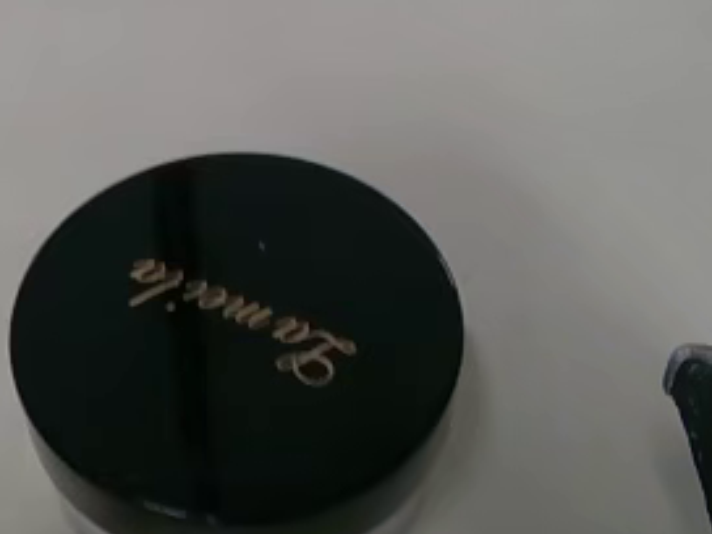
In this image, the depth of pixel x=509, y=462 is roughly 13 cm.
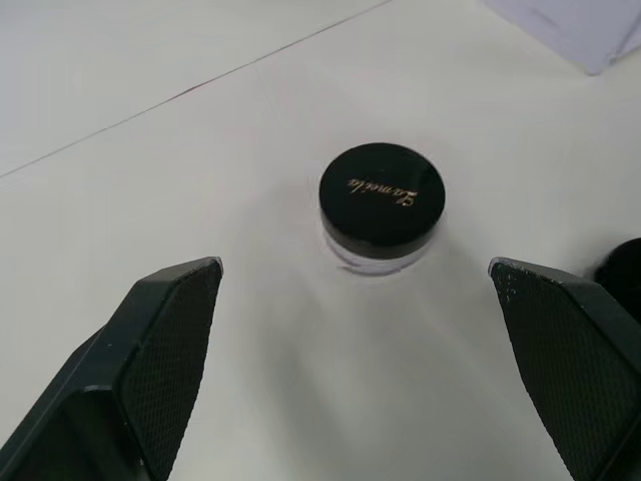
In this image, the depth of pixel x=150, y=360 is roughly 6 cm.
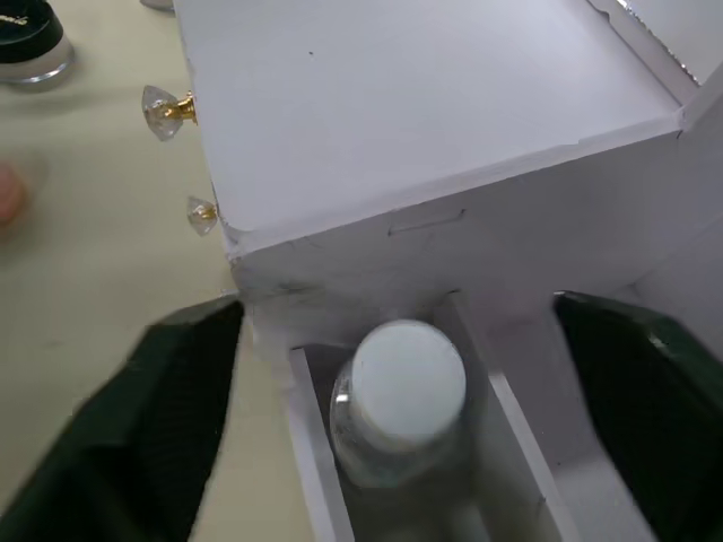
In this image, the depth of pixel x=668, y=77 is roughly 12 cm.
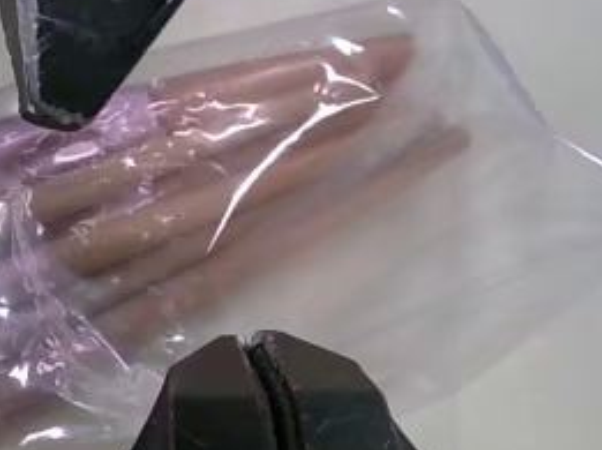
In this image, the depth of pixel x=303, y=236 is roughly 12 cm.
